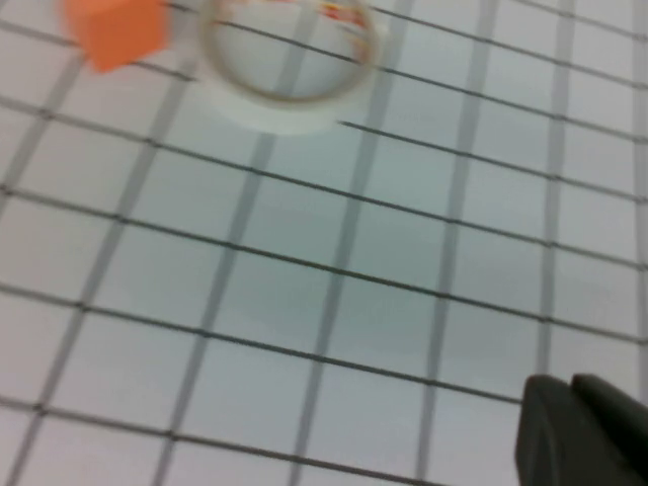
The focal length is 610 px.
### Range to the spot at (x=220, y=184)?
27.8 cm

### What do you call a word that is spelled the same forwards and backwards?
It is called a palindrome.

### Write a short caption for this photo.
A white ring and an orange block rest on a pale surface with a dark grid.

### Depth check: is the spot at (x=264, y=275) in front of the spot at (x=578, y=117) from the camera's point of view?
yes

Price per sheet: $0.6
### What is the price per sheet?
$0.6 per sheet

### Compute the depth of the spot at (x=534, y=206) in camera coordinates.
30.8 cm

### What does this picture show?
It shows a close view of a light, grid-lined surface with an orange block and a round white ring near the top edge and part of a dark gripper at the lower right.

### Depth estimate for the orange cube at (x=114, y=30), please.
27.0 cm

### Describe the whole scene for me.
A pale surface marked with a grid of dark lines fills the view. Near the top are an orange block and a white ring that looks like a roll of tape, both slightly blurry. A dark gripper tip pokes in at the lower right corner.

